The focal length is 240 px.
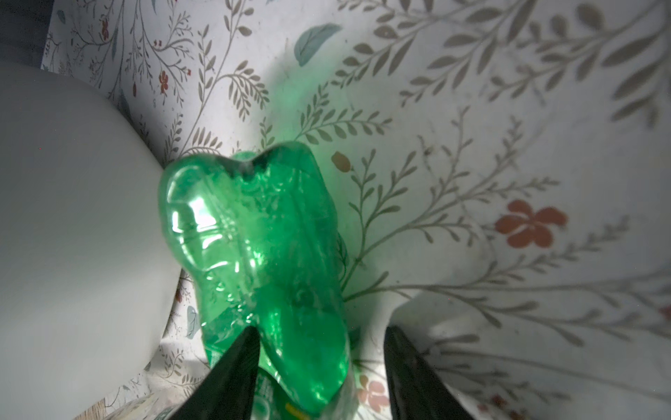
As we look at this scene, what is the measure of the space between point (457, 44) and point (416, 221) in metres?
0.054

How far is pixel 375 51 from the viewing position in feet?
0.279

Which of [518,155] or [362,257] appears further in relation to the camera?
[362,257]

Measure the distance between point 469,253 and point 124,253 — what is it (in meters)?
0.163

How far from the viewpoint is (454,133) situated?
7.5cm

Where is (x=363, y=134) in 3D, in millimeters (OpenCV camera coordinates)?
(15, -26, 91)

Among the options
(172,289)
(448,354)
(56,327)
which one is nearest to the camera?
(448,354)

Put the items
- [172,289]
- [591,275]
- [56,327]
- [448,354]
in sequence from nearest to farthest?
1. [591,275]
2. [448,354]
3. [56,327]
4. [172,289]

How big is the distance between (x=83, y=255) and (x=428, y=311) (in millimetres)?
156

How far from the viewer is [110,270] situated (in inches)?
4.77

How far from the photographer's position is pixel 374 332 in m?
0.100

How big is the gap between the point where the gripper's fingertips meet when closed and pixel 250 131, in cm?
9.9

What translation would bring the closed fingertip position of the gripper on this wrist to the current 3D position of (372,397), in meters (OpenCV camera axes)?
(0.023, 0.030, 0.010)

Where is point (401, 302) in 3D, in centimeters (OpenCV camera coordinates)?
(3.0, 3.6, 9.2)

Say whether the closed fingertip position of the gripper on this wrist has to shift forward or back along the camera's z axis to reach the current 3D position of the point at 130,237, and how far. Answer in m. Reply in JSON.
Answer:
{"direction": "forward", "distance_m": 0.034}

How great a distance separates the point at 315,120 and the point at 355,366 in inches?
4.13

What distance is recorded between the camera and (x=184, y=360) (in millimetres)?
203

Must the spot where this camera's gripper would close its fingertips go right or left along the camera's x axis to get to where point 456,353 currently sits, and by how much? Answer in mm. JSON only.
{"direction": "right", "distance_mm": 48}

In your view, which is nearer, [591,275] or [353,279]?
[591,275]

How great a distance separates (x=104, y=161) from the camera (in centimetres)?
13.0

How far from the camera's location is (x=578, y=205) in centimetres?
6.2

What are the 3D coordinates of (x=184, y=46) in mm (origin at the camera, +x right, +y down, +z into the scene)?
(-86, -92, 146)

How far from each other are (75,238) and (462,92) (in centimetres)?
17.0

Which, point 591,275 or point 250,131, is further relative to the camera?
point 250,131

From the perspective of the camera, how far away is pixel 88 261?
11.3cm

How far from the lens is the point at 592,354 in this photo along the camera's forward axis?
64 millimetres
